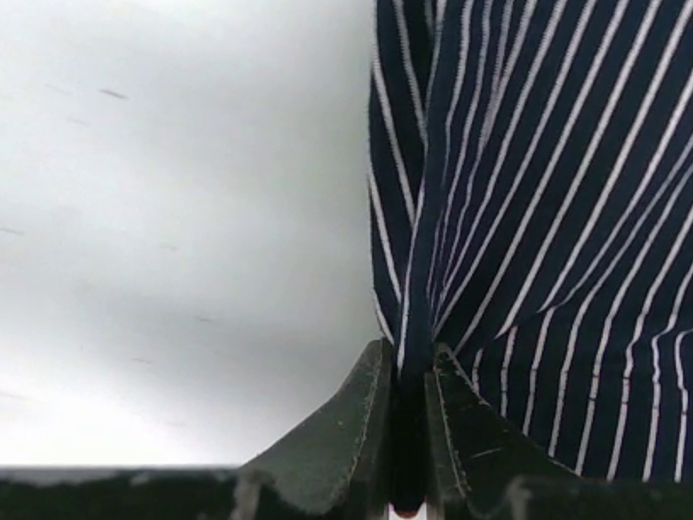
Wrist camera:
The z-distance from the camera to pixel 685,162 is 140 mm.
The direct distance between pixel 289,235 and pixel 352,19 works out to 45 mm.
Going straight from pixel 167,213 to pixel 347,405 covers 61 mm.
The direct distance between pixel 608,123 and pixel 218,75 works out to 80 mm.
